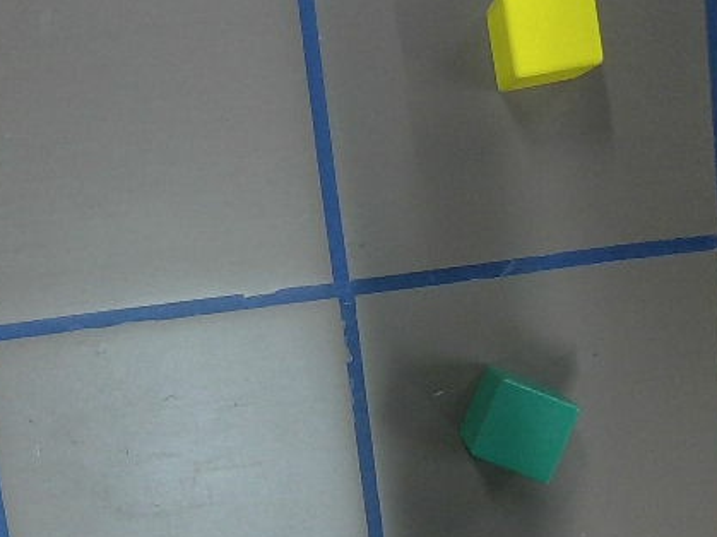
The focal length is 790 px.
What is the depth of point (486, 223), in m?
0.492
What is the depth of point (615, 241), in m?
0.494
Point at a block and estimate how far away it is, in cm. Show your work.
Location: (545, 26)
Endpoints: (491, 41), (597, 21)
Apparent size = sqrt((597 - 491)^2 + (41 - 21)^2) = 108 px
Real size: about 5.8 cm
Depth = focal length * real size / apparent size = 790 * 5.8 / 108 = 42.4 cm
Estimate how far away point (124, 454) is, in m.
0.506
